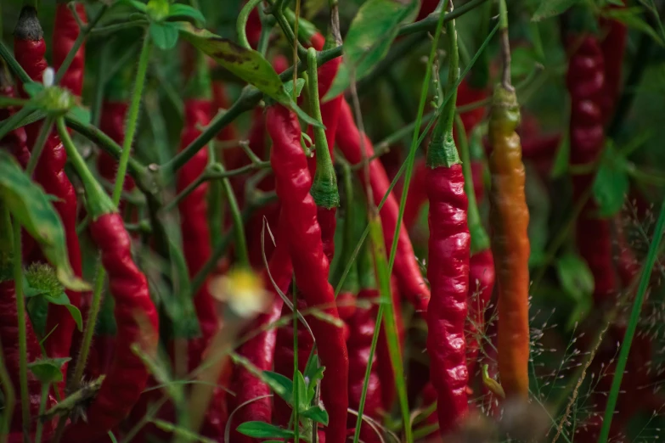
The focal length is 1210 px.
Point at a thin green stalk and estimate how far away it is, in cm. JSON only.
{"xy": [20, 323], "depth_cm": 40.3}
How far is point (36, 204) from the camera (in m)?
0.355
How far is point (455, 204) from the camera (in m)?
0.463
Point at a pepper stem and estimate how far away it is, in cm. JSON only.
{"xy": [323, 153], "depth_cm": 43.7}
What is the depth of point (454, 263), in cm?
46.4
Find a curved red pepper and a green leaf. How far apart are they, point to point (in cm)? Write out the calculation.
Curved red pepper: at (52, 182), depth ≈ 46.9 cm
Green leaf: at (244, 66), depth ≈ 40.1 cm
Difference in the image plane ≈ 8.7 cm
Depth difference = 46.9 - 40.1 = 6.8 cm
Total distance = sqrt(difference in the image plane^2 + depth difference^2) = sqrt(8.7^2 + 6.8^2) = 11.0 cm
